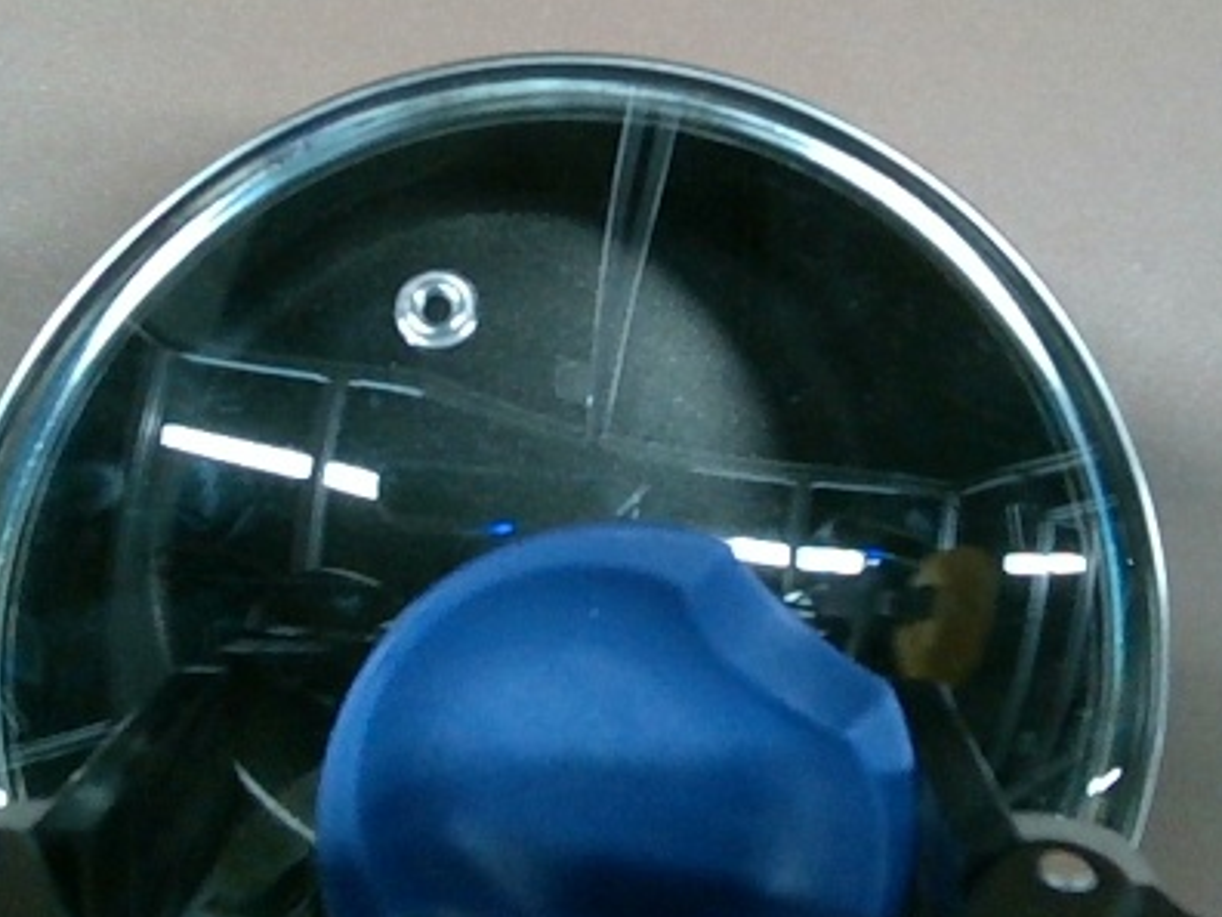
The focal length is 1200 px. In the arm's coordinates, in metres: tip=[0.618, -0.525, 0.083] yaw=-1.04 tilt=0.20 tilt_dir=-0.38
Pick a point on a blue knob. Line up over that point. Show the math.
Blue knob: at (618, 785)
Spot straight below the gripper: (557, 752)
Error right in the image: about 0.003 m
Error up in the image: about 0.011 m, after correcting for the viewing angle (in raw pixels, the point is below the landing spot)
Image right, in the arm's axes = (cos(yaw), sin(yaw)) = (cos(-1.04), sin(-1.04)) = (0.506, -0.862)
Image up, in the arm's axes = (-sin(yaw), cos(yaw)) = (0.862, 0.506)
Move = error right * image right + error up * image up = 0.003 * (0.506, -0.862) + 0.011 * (0.862, 0.506) = (0.011, 0.003) m
Goal = tip + move = (0.618, -0.525) + (0.011, 0.003) = (0.629, -0.522) m
Distance to move = sqrt(0.011^2 + 0.003^2) = 0.011 m
Already lined up (within 0.02 m)? 0.011 < 0.02, so yes
